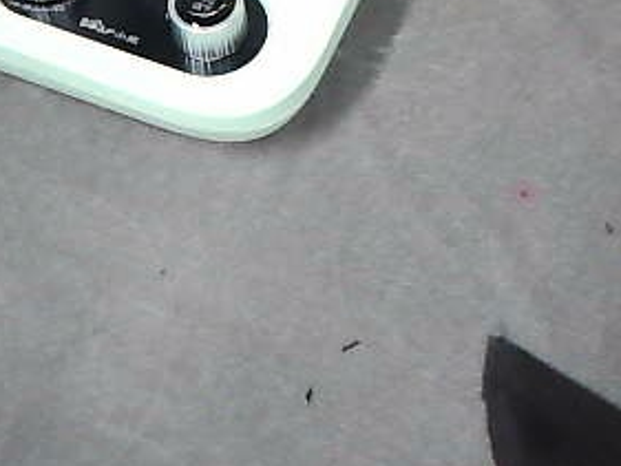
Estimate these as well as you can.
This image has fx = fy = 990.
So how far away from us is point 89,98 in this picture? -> Point 89,98 appears at a camera distance of 444 millimetres.
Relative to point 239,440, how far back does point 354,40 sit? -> From the camera, point 354,40 is more distant than point 239,440 by 83 millimetres.
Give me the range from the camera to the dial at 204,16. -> The dial at 204,16 sits 414 millimetres from the camera.
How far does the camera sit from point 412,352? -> The distance from the camera to point 412,352 is 429 millimetres.
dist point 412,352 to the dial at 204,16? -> Point 412,352 and the dial at 204,16 sit about 165 millimetres from each other.
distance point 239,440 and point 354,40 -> Point 239,440 and point 354,40 are 204 millimetres apart.
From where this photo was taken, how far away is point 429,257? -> The camera depth at point 429,257 is 447 millimetres.
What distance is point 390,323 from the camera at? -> Point 390,323 lies at roughly 434 millimetres from the camera.
